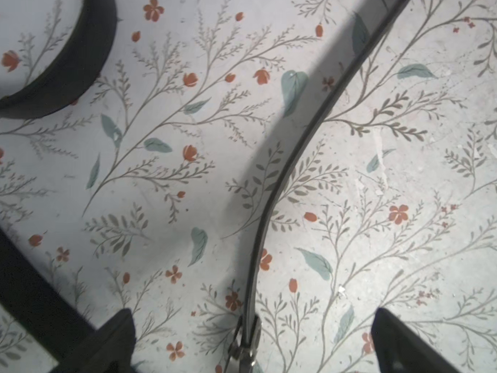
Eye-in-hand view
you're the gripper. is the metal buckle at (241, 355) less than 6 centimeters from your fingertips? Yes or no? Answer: no
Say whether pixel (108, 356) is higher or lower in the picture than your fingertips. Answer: lower
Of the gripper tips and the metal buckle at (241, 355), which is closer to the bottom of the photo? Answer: the metal buckle at (241, 355)
